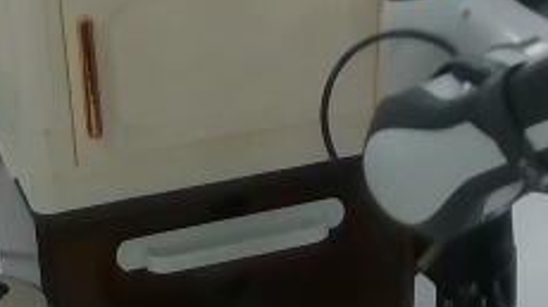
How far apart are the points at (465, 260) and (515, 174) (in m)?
0.23
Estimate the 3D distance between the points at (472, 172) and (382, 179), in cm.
7.0
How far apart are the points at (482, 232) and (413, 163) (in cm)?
18.8
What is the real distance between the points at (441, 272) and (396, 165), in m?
0.20
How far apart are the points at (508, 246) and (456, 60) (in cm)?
17.1
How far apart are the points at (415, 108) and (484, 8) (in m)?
0.11
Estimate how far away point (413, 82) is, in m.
1.01
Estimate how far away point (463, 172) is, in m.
0.89
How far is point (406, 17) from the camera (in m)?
0.99
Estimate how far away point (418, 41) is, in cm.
99.5
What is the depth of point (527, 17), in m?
0.97
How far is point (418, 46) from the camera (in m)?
1.00
